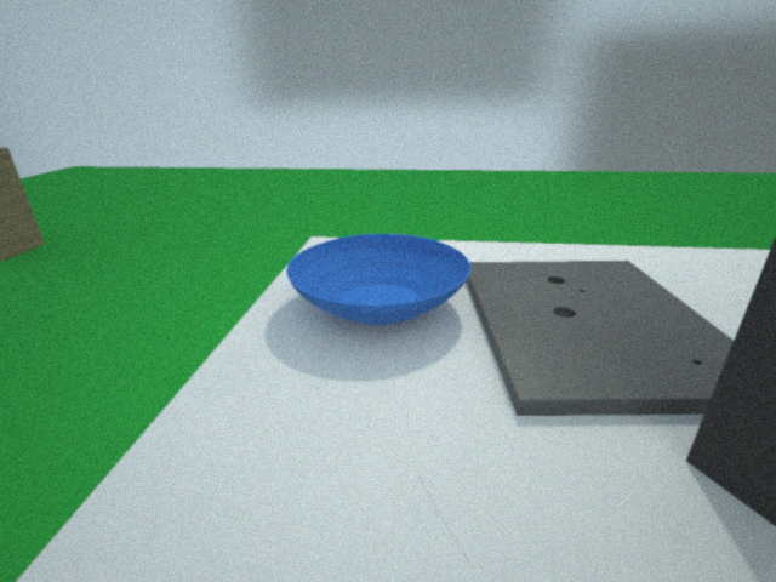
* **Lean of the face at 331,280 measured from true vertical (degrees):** 53
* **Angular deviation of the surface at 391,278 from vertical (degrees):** 57
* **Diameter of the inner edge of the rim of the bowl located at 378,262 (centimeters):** 14
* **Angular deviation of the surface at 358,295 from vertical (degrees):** 89
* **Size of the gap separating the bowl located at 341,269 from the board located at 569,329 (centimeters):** 2
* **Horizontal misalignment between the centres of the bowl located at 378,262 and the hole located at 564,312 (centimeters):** 14
